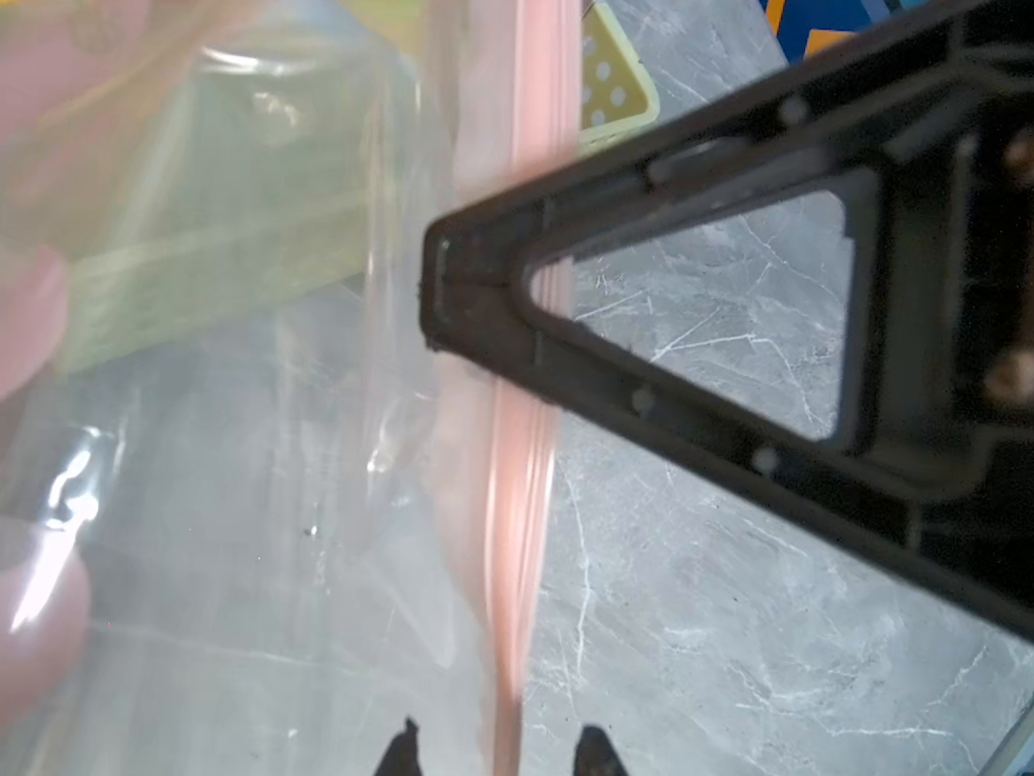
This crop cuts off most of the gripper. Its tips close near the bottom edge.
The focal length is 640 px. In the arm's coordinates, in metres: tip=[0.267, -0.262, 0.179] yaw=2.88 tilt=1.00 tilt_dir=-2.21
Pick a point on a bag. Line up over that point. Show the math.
Bag: at (224, 474)
Spot straight below the gripper: (269, 736)
Error right in the picture ~ -0.029 m
Error up in the picture ~ 0.084 m
Picture right, in the arm's axes = (cos(yaw), sin(yaw)) = (cos(2.88), sin(2.88)) = (-0.966, 0.259)
Picture up, in the arm's axes = (-sin(yaw), cos(yaw)) = (-0.259, -0.966)
Move = error right * picture right + error up * picture up = -0.029 * (-0.966, 0.259) + 0.084 * (-0.259, -0.966) = (0.006, -0.089) m
Target = tip + move = (0.267, -0.262) + (0.006, -0.089) = (0.273, -0.351) m
Distance to move = sqrt(0.006**2 + (-0.089)**2) = 0.089 m
Lined up before the move (within 0.02 m)? 0.089 >= 0.02, so no
